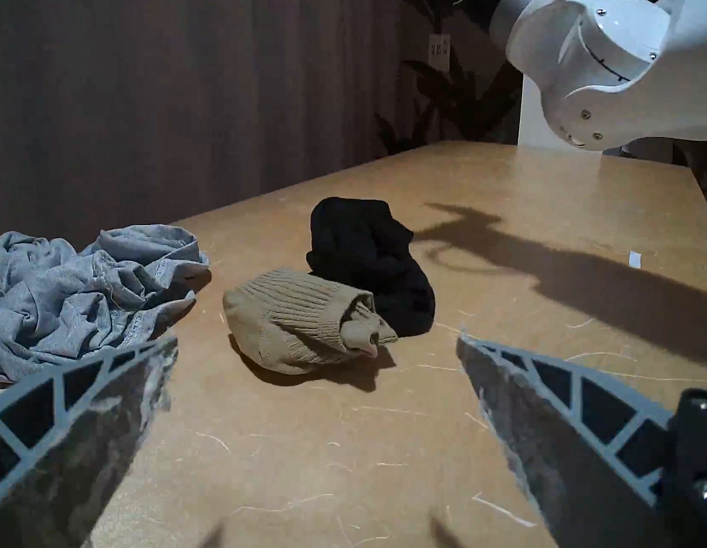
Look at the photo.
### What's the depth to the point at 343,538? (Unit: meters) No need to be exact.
I'd estimate 0.17 m.

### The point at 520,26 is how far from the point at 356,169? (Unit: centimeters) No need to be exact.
I'd say 52 cm.

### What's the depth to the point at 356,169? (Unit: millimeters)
Looks like 786 mm.

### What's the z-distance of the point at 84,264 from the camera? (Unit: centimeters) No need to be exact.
Looks like 28 cm.

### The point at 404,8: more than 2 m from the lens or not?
no

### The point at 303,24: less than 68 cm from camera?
no

